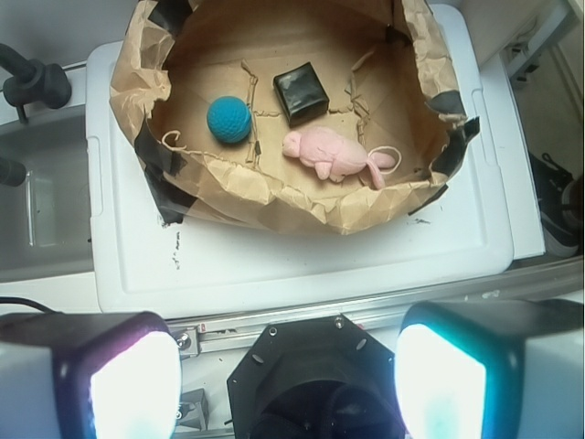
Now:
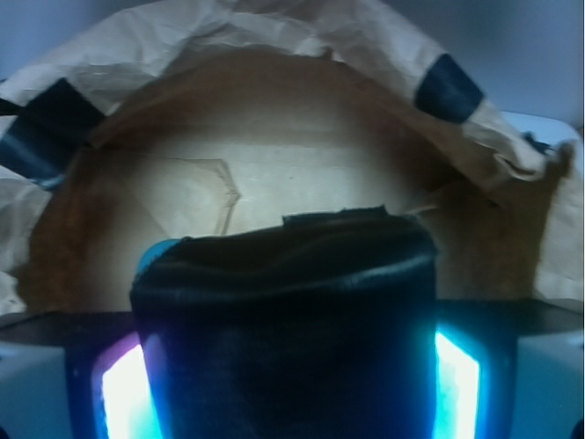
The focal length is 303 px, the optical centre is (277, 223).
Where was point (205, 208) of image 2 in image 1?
[237, 89]
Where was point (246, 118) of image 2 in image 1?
[254, 33]
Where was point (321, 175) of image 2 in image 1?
[304, 58]
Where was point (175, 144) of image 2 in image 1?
[213, 56]
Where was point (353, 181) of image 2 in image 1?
[324, 59]
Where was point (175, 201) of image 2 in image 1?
[219, 89]
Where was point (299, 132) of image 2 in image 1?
[286, 36]
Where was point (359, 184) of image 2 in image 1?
[328, 60]
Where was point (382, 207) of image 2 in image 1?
[345, 71]
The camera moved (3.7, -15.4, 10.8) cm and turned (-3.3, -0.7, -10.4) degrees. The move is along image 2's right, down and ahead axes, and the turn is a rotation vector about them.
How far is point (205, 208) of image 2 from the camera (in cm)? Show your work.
Match in image 1: (237, 89)
Lens distortion: small
With the camera's turn undone = (237, 89) rotated by (3.3, 0.7, 10.4) degrees = (267, 63)
Parallax in y = 63 − 208 = -145 px
Pixels from centre = 63 − 223 = -160 px
Depth = (focal length × move down − pixels from centre × move ahead) / parallax = (303 × (-15.4) − (-160) × 10.8) / (-145) = (-4666.2 − (-1728)) / (-145) = -2938.2 / (-145) = 20.3 cm
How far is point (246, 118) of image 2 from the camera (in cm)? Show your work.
Match in image 1: (254, 33)
Lens distortion: too large to triangulate
Estimated depth ≈ 19.1 cm
